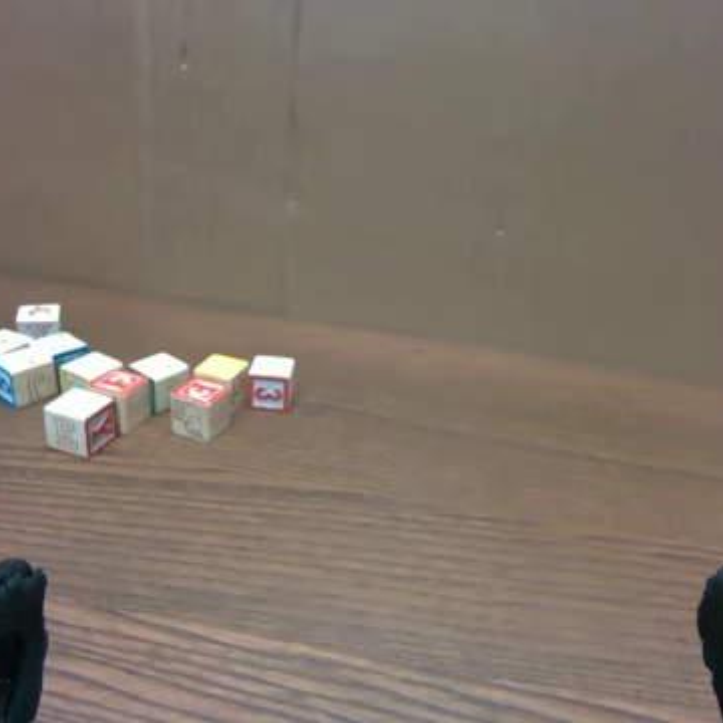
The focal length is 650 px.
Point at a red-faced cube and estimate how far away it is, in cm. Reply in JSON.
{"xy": [125, 384], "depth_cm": 43.2}
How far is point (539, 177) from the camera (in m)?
0.56
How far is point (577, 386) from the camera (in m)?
0.58
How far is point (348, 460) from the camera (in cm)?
43.6
